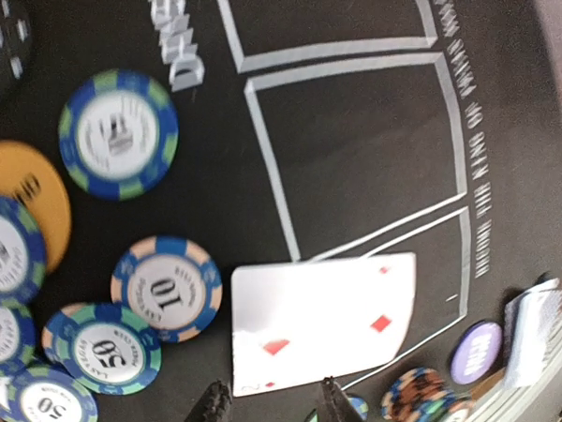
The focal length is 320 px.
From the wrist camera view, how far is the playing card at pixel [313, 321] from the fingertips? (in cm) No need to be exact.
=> 4 cm
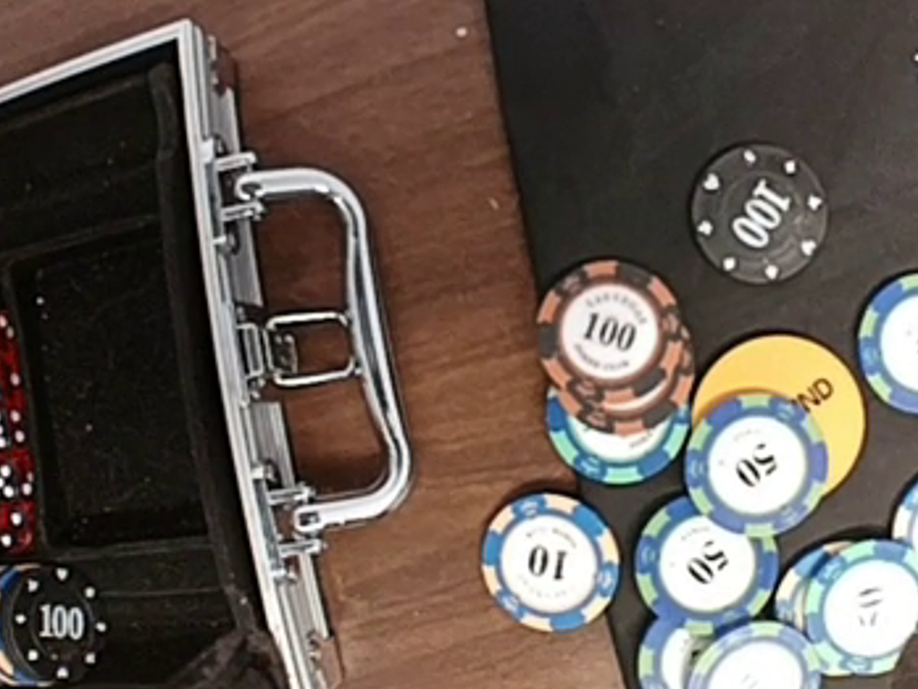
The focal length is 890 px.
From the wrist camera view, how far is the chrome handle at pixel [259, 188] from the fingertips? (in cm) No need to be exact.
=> 19 cm
